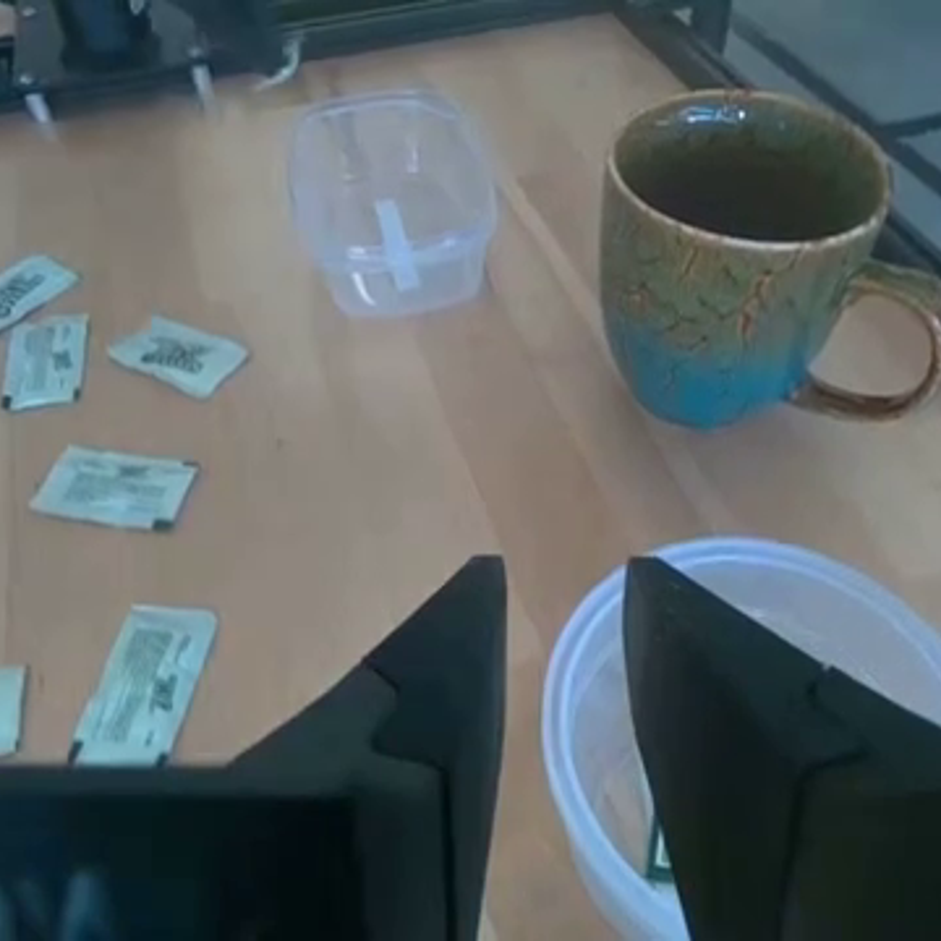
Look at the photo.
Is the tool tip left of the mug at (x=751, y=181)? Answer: yes
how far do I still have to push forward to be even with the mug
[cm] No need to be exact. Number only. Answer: 27
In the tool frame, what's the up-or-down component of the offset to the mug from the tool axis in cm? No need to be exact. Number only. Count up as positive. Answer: 4
